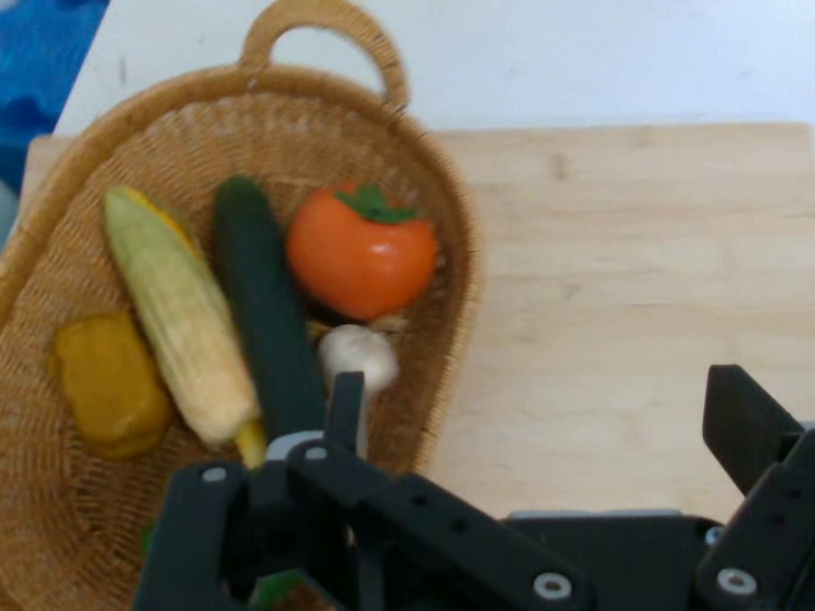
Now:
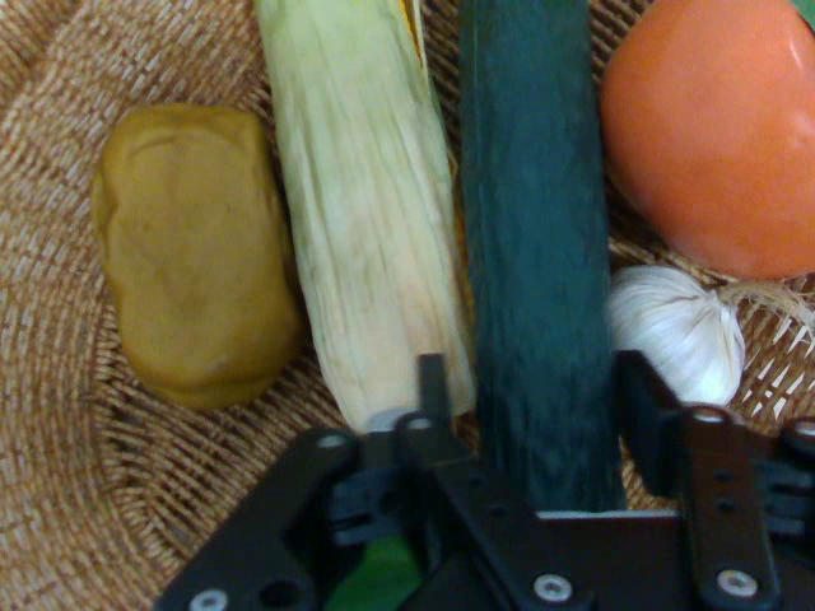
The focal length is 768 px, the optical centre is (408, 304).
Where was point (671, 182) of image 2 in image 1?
[321, 282]
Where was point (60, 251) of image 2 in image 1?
[33, 410]
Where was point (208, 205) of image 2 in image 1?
[109, 352]
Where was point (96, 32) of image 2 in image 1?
[37, 291]
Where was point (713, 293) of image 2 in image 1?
[366, 329]
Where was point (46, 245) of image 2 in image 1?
[25, 408]
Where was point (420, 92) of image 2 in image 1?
[204, 276]
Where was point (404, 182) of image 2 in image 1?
[204, 316]
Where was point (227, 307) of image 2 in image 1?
[128, 396]
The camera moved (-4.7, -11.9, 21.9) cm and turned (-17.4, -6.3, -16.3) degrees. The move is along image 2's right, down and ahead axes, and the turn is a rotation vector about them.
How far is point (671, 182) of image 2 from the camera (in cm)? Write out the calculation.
Match in image 1: (321, 282)
Lens distortion: small
Corrected for the turn = (321, 282) rotated by (17.4, 6.3, 16.3) degrees = (447, 30)
Shift in x = 447 − 671 = -224 px
Pixels from centre = 447 − 408 = 39 px
Depth = (focal length × move right − pixels from centre × move ahead) ÷ shift = (768 × (-4.7) − 39 × 21.9) ÷ (-224) = (-3609.6 − 854.1) ÷ (-224) = -4463.7 ÷ (-224) = 19.9 cm
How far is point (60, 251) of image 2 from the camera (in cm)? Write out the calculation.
Match in image 1: (33, 410)
Lens distortion: small
Corrected for the turn = (33, 410) rotated by (17.4, 6.3, 16.3) degrees = (143, 82)
Shift in y = 82 − 251 = -169 px
Pixels from centre = 82 − 304 = -222 px
Depth = (focal length × move down − pixels from centre × move ahead) ÷ shift = (768 × (-11.9) − (-222) × 21.9) ÷ (-169) = (-9139.2 − (-4861.8)) ÷ (-169) = -4277.4 ÷ (-169) = 25.3 cm
